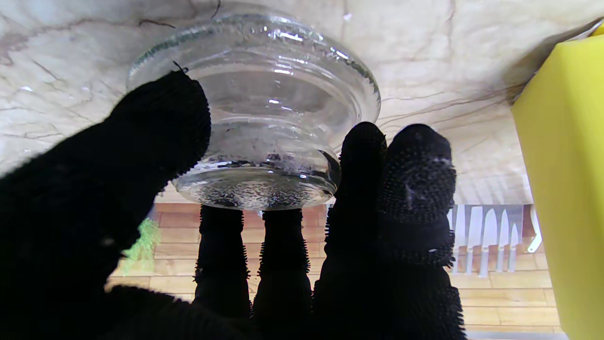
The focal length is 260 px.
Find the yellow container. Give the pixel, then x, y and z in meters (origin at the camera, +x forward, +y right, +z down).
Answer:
(566, 189), at (0.094, 0.101, 0.004)

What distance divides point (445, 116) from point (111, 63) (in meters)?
0.160

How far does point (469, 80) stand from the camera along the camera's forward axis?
112mm

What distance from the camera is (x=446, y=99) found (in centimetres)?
12.7

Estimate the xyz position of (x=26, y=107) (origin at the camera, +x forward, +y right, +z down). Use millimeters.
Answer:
(122, -129, -34)

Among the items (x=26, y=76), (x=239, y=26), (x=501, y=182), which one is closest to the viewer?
(x=239, y=26)

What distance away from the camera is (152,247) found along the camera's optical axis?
45.4cm

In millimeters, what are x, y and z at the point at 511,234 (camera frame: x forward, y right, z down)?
(456, 388, 100)

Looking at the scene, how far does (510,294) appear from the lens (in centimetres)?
43.1

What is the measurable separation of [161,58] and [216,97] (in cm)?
2.4

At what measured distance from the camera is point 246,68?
90 millimetres

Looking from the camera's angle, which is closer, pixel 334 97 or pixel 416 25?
pixel 416 25

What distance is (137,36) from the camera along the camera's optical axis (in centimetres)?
8.5

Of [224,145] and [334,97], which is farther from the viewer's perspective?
[334,97]

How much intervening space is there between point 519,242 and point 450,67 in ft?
1.662

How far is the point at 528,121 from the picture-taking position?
0.377ft

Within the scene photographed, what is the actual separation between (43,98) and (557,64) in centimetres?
20.9

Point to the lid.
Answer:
[264, 128]

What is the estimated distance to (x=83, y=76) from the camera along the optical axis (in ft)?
0.339
